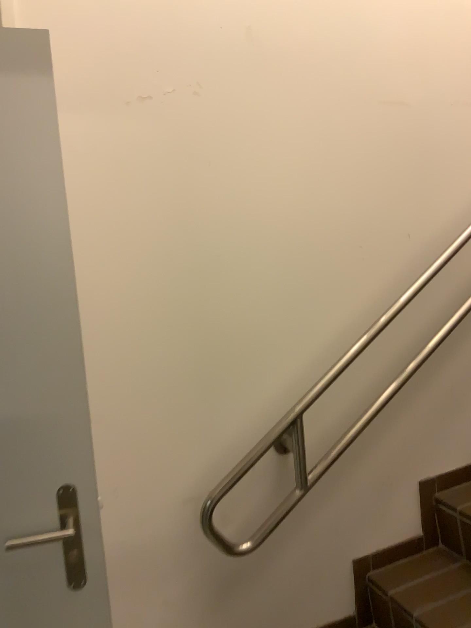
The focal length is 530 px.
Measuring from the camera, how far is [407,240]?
162cm

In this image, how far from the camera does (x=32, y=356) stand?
106 centimetres

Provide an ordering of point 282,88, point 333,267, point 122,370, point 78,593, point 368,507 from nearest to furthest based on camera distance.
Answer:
point 78,593 < point 122,370 < point 282,88 < point 333,267 < point 368,507

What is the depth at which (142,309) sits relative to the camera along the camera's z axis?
1.30 meters

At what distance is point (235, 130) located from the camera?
1.37 meters

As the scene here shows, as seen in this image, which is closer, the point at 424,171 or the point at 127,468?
the point at 127,468

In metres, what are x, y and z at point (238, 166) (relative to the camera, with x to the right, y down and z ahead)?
(0.01, -0.37, 1.38)

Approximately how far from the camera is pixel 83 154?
4.02ft

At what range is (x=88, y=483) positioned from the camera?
112 cm

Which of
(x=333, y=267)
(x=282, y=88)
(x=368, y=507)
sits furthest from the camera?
(x=368, y=507)

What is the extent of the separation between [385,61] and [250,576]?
1.53 metres

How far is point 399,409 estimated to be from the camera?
1647 millimetres

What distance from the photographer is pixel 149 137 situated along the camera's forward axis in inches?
50.6

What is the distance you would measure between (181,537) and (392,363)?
0.81 meters

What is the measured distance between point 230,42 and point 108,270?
2.19 feet

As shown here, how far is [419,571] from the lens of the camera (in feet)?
5.18

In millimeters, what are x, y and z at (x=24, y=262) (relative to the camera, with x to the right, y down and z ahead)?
(-415, -88, 1038)

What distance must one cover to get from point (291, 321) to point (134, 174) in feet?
1.89

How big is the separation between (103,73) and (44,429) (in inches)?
32.2

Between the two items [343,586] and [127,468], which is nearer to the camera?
[127,468]

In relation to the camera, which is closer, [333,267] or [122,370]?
[122,370]

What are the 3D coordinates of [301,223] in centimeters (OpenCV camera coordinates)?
(19, -23, 147)

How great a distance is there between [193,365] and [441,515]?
3.17ft
